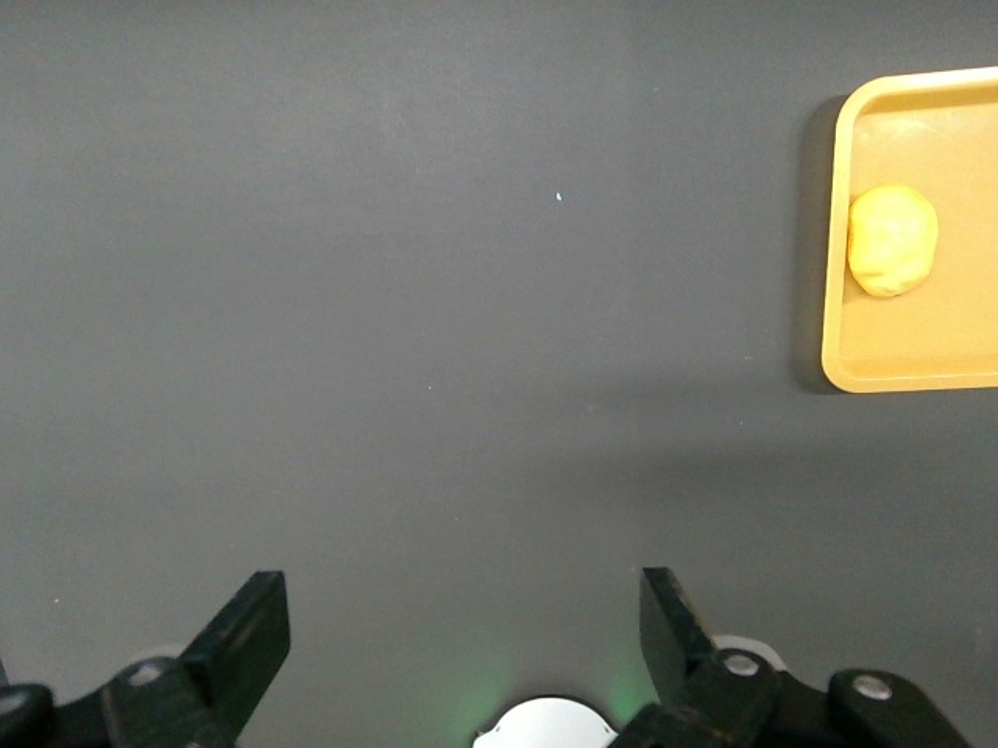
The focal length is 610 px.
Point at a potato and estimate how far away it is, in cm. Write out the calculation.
Pixel: (892, 239)
Edges: (892, 184), (892, 296)
Size in pixels = 296 - 184 = 112 px
Physical size ~ 9.2 cm
Depth = focal length * physical size / size in pixels = 610 * 9.2 / 112 = 50.1 cm
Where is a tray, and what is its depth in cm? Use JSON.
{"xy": [936, 351], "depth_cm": 55.4}
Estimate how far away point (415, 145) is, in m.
0.543
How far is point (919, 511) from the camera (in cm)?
59.7
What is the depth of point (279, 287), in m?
0.586
